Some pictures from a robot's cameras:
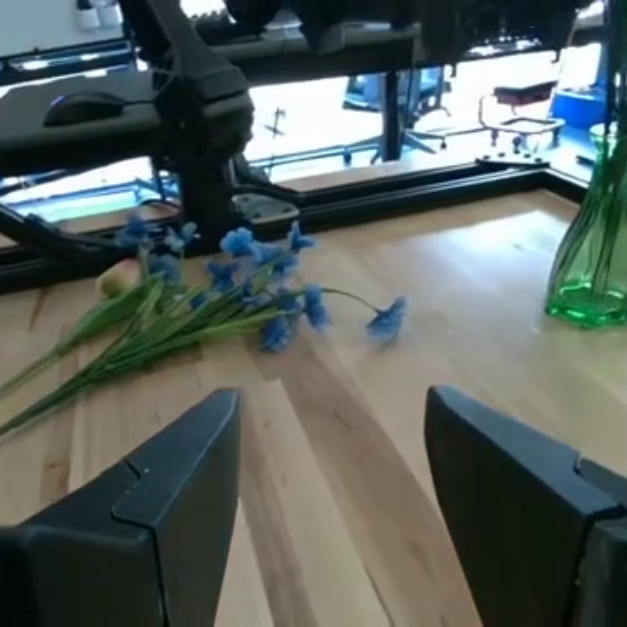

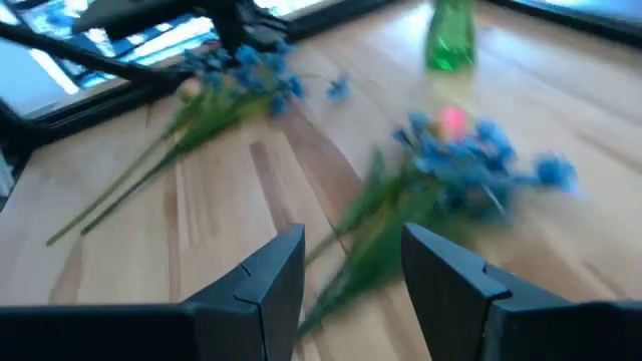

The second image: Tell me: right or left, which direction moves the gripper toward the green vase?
right
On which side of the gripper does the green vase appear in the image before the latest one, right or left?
right
